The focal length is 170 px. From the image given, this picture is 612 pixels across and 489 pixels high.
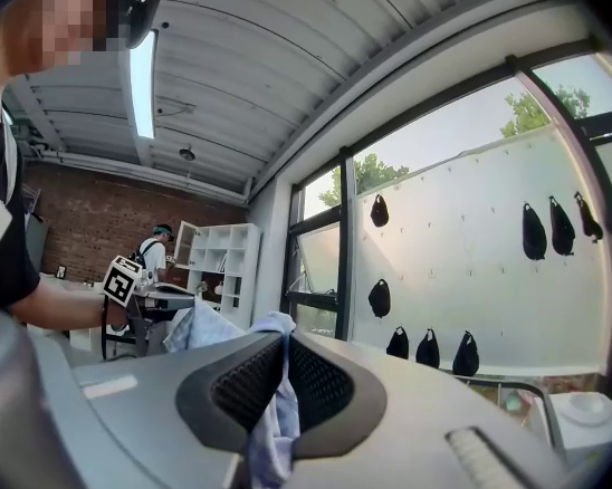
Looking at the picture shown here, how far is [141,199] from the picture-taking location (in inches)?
74.98

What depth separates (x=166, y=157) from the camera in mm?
1985

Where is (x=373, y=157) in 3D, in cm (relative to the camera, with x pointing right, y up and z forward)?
(62.7, 78.9, 142.3)

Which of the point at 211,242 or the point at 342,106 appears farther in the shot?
the point at 211,242

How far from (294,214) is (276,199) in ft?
1.032

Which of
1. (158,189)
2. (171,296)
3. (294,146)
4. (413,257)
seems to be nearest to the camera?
(171,296)

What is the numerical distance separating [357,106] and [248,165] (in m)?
1.811

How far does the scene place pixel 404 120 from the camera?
1.136 metres

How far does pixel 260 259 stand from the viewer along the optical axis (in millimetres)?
2120

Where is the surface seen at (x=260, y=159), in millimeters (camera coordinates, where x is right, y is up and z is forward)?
(-637, 1247, 2252)

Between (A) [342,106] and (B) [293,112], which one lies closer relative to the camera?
(A) [342,106]

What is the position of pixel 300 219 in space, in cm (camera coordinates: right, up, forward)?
(-6.5, 33.7, 224.2)

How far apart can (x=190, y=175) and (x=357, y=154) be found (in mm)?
2753

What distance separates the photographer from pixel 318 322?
164.0 cm

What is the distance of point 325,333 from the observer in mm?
1530

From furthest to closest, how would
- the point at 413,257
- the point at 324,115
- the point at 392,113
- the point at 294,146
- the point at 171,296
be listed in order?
the point at 294,146 > the point at 324,115 > the point at 392,113 > the point at 413,257 > the point at 171,296

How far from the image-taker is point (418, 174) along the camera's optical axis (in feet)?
3.465

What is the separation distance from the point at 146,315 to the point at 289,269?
5.922 ft

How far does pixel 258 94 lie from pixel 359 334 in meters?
2.322

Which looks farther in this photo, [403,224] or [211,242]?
[211,242]

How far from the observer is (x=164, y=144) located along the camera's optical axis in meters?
1.730

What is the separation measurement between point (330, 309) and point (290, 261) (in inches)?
34.16

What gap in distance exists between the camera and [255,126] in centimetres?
169.1
